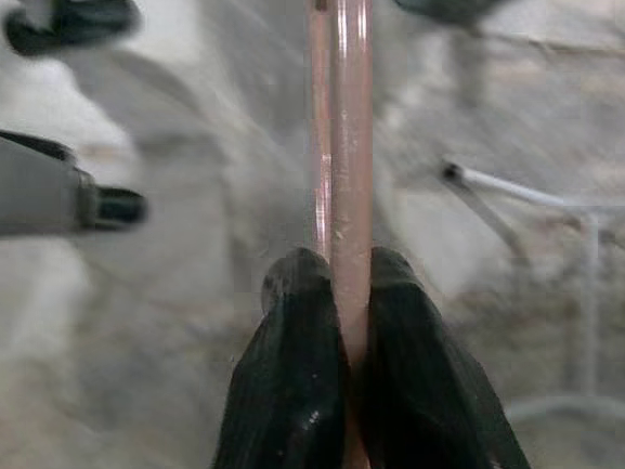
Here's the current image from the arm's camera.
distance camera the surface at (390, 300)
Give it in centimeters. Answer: ~6.6 cm
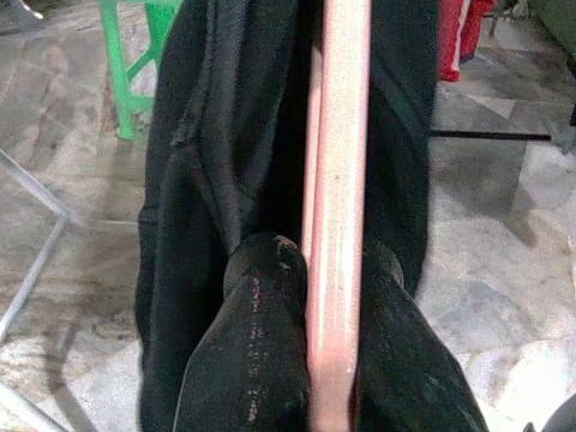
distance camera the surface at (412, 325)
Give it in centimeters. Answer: ~6.7 cm
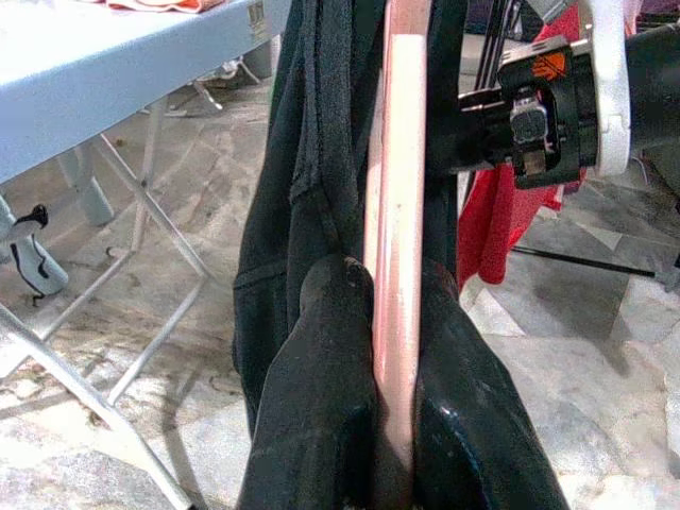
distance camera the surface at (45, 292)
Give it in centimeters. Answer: ~103.1 cm
